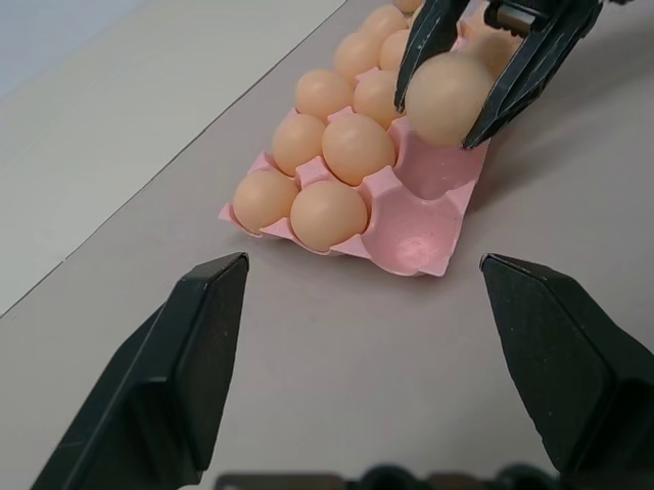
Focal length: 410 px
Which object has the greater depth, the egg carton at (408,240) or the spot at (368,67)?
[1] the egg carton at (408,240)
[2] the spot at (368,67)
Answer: 2
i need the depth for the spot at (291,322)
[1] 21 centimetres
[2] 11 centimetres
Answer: 1
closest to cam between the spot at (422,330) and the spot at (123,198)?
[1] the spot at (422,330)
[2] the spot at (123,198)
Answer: 1
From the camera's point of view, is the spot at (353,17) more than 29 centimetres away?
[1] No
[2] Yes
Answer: 2
